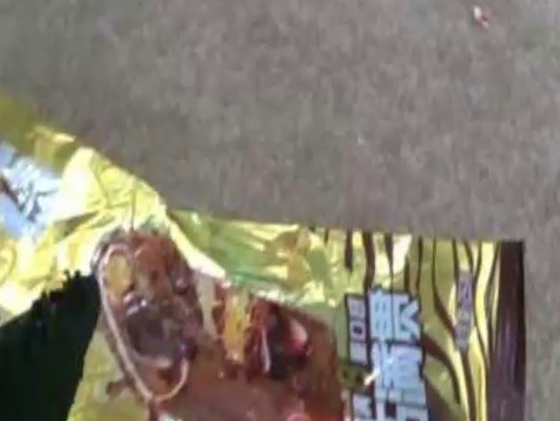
Operator: How far away does the shiny gold snack wrapper at pixel column 242, row 369 sit from the point where this was shot?
Robot: 19.2 centimeters.
Operator: How far away does the spot at column 468, row 264 sit from the point where this was shot?
Robot: 19.2 centimeters.
Operator: How far away does the spot at column 214, row 55 sit from the point where this was shot?
Robot: 28.7 centimeters.
Operator: How far away does the spot at column 190, row 349 sit from the point where this was shot?
Robot: 19.3 centimeters.
Operator: How far away does the spot at column 22, row 403 sit from the point where this was shot?
Robot: 8.9 centimeters.
Operator: How far away does the spot at column 502, row 171 sit from the point where this was shot?
Robot: 25.7 centimeters.
Operator: Is the spot at column 544, row 399 more distant from the camera than 13 centimeters?
Robot: Yes.
Operator: Distance of the spot at column 500, row 85 from camera < 14 centimeters?
Robot: No.
